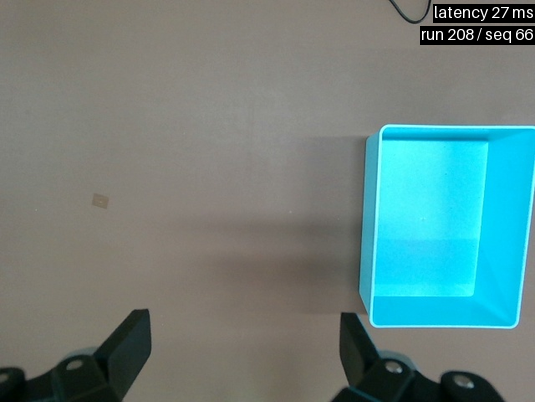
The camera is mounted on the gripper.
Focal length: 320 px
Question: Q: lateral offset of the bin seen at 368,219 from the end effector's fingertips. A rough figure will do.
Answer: Right: 18 cm

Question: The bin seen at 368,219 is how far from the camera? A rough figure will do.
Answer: 55 cm

